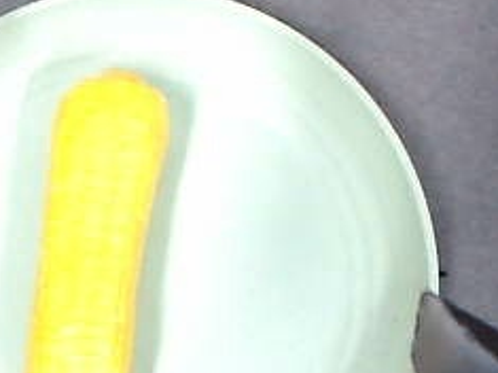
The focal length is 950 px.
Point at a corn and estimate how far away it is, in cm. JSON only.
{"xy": [94, 263], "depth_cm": 30.4}
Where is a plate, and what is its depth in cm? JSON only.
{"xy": [289, 263], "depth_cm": 33.7}
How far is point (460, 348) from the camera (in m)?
0.12
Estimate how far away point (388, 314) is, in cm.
32.4
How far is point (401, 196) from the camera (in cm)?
32.5
